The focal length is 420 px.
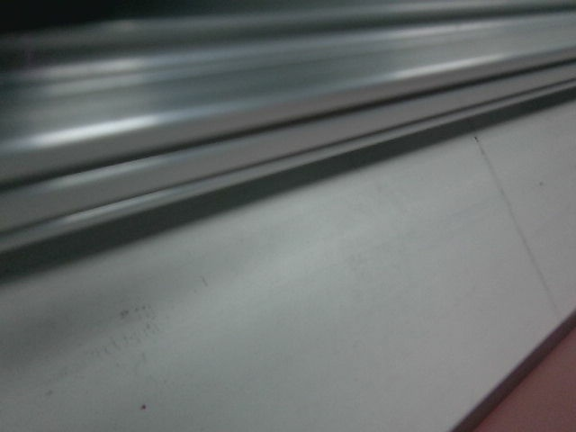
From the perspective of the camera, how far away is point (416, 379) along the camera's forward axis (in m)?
0.299

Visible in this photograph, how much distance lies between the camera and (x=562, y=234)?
16.69 inches

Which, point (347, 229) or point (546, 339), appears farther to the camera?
point (546, 339)

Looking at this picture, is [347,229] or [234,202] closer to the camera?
[234,202]

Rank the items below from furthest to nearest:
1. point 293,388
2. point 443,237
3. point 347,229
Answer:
point 443,237 → point 347,229 → point 293,388

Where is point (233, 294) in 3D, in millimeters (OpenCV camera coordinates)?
(-34, 49, 257)

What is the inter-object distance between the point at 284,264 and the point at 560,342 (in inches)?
10.95

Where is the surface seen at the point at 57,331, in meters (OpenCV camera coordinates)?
(-0.118, 0.059, 0.211)

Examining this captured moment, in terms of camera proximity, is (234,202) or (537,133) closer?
(234,202)

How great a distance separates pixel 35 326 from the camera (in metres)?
0.208

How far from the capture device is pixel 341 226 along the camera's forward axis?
1.006 ft

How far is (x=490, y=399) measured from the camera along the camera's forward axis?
325 mm

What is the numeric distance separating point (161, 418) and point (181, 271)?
80 millimetres

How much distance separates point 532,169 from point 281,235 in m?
0.304

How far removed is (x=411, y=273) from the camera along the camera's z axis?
32.4 cm

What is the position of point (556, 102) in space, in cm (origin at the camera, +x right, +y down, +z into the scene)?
(31.6, -13.5, 48.9)

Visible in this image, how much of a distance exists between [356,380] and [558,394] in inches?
5.93

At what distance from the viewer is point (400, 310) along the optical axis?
1.016 feet

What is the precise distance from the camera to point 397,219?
1.091ft

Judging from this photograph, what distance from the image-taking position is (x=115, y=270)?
0.231 meters

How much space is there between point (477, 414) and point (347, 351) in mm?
124

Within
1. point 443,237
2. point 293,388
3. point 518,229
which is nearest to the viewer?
point 293,388
